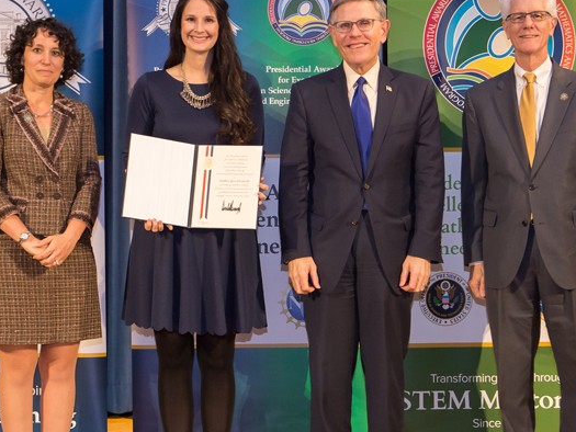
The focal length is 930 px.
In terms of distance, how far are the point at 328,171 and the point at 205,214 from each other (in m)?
0.47

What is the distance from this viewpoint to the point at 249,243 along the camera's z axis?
10.8ft

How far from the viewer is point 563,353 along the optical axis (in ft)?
11.1

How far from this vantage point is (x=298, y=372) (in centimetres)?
389

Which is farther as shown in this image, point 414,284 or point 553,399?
point 553,399

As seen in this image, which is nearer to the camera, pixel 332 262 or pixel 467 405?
pixel 332 262

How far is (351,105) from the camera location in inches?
133

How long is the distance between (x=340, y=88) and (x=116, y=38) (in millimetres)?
2349

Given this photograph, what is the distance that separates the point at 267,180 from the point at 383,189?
724mm

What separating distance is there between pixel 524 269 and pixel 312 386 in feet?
2.86

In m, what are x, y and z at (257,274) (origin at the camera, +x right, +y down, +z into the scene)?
(-0.11, 0.21, 3.36)

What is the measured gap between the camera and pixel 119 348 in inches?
210

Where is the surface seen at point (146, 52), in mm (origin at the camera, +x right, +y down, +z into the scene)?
(-580, -673, 3817)

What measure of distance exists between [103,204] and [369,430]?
1333mm

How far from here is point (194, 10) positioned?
326 cm

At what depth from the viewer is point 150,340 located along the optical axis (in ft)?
12.6

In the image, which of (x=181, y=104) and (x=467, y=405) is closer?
(x=181, y=104)

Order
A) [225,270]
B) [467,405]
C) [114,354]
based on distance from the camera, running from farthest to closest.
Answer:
[114,354] > [467,405] > [225,270]

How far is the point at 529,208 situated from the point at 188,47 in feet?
4.39

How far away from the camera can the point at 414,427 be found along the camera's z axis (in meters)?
3.91

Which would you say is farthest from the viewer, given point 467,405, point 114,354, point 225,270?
point 114,354

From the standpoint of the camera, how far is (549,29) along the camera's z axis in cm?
342

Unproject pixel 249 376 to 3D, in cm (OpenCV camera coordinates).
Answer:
(-16, 67, 388)
